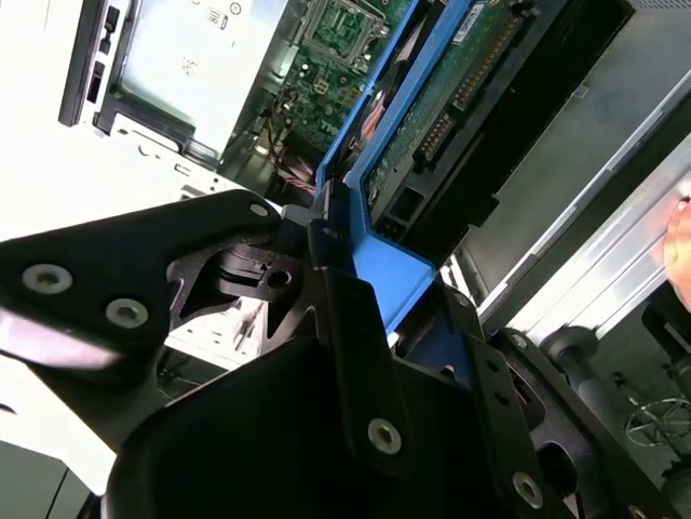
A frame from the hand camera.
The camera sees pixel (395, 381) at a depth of 77 mm.
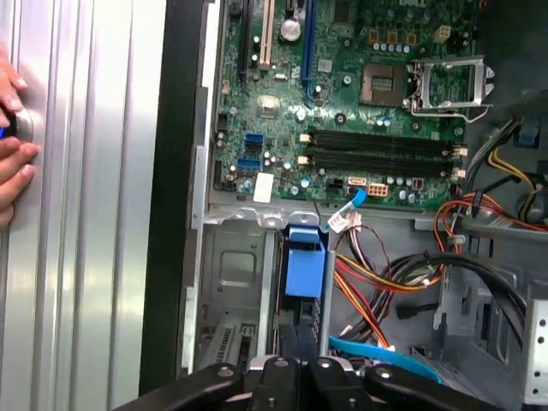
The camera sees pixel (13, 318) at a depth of 351 mm.
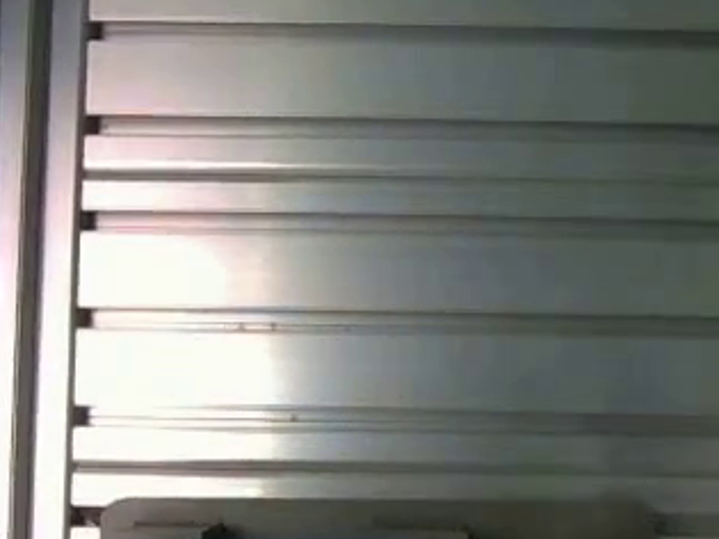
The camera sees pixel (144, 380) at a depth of 362 mm.
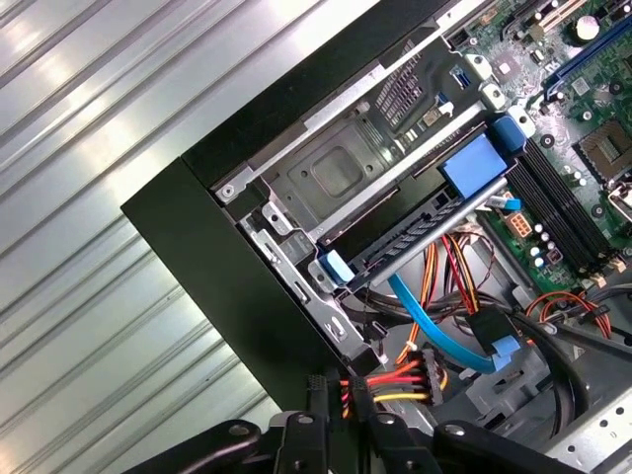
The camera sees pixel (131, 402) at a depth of 351 mm.
